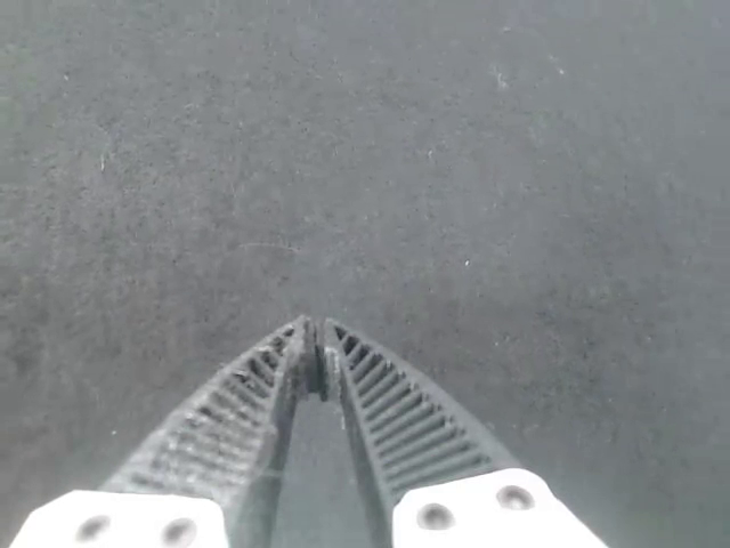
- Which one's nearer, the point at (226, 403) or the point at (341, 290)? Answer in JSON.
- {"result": "point at (226, 403)"}
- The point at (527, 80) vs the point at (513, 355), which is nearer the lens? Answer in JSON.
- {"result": "point at (513, 355)"}
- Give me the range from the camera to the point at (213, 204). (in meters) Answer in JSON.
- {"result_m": 0.196}
